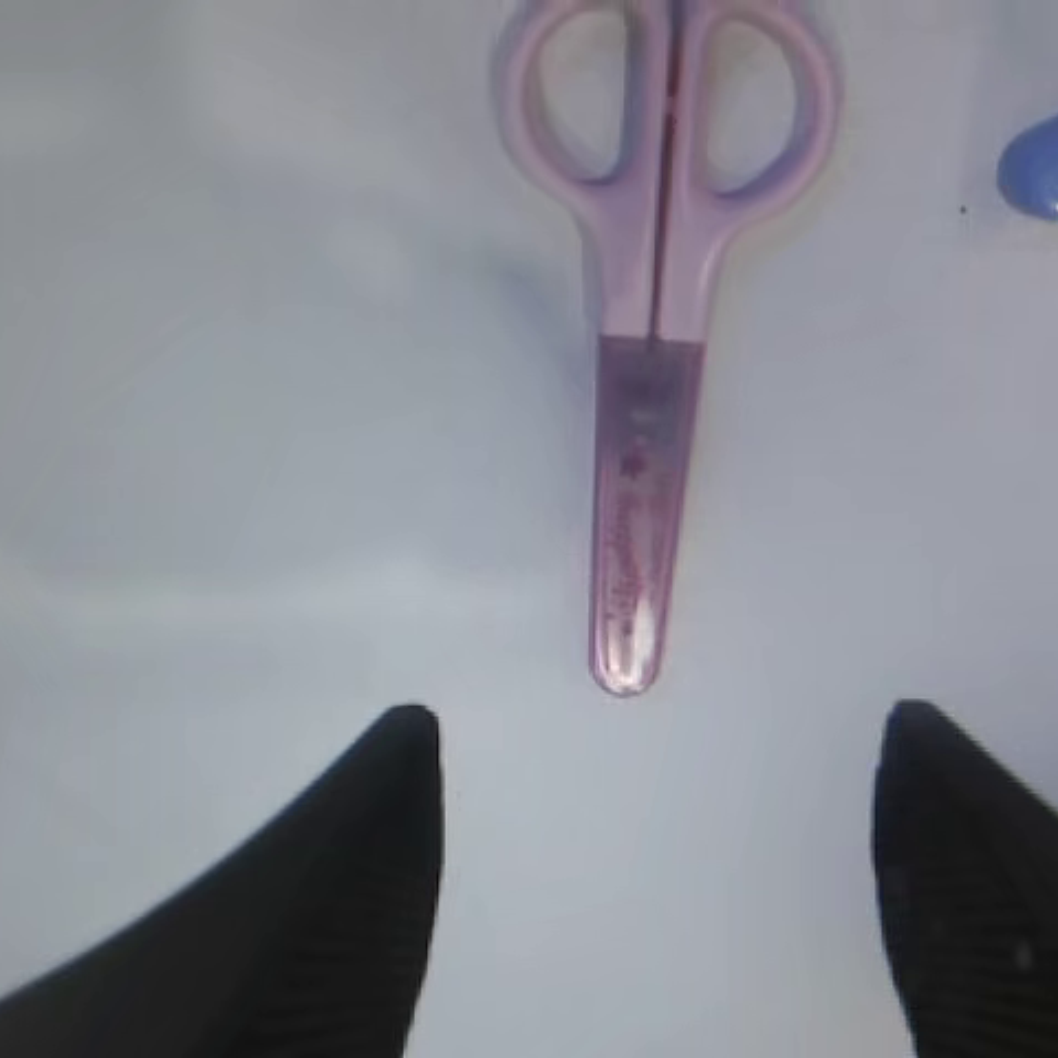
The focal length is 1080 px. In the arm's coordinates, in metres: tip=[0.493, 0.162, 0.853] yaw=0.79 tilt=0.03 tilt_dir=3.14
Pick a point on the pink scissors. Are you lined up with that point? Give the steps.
Pink scissors: pixel (660, 289)
Going straight down, the gripper lands at: (664, 533)
Error right in the image ≈ -0.001 m
Error up in the image ≈ 0.044 m
Image right, in the arm's axes = (cos(yaw), sin(yaw)) = (cos(0.79), sin(0.79)) = (0.704, 0.710)
Image up, in the arm's axes = (-sin(yaw), cos(yaw)) = (-0.710, 0.704)
Move = error right * image right + error up * image up = -0.001 * (0.704, 0.710) + 0.044 * (-0.710, 0.704) = (-0.032, 0.030) m
New position = tip + move = (0.493, 0.162) + (-0.032, 0.030) = (0.461, 0.192) m
Length of the move = sqrt((-0.032)^2 + 0.030^2) = 0.044 m
Lined up (within 0.02 m)? 0.044 >= 0.02, so no
